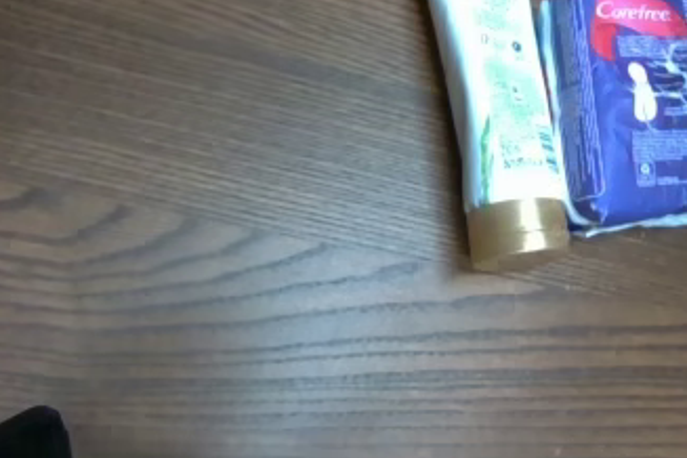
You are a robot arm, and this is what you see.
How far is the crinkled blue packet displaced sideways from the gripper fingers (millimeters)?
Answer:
Right 122 mm.
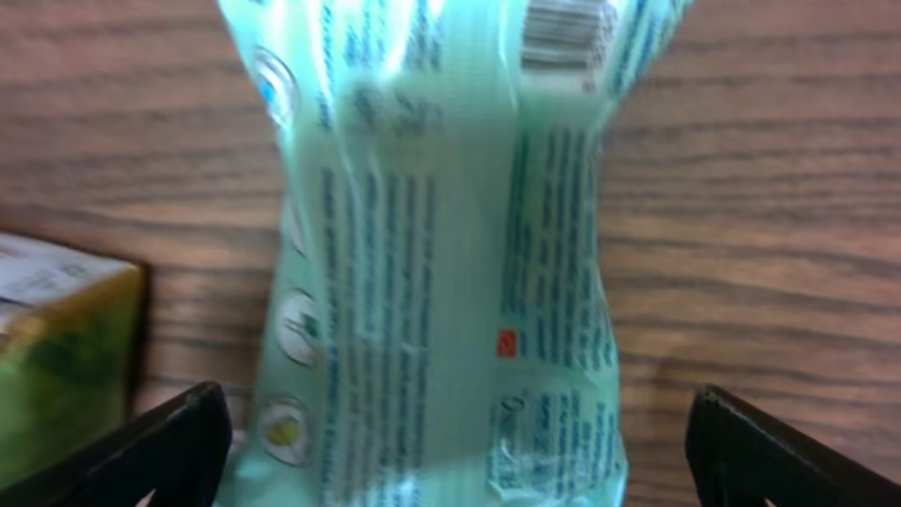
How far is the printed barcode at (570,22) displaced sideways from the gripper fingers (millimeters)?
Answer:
Right 18 mm.
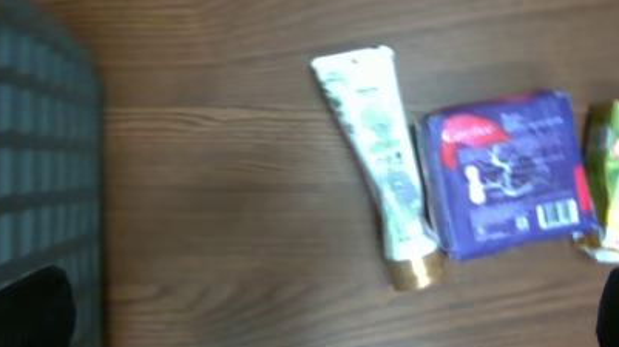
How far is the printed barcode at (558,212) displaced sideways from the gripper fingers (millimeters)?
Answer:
Right 188 mm.
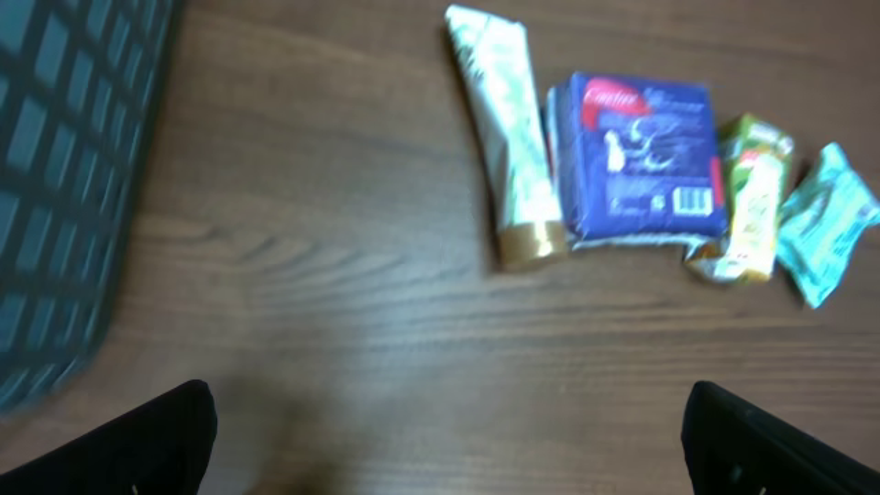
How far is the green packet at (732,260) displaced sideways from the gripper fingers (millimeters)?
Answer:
Right 230 mm.
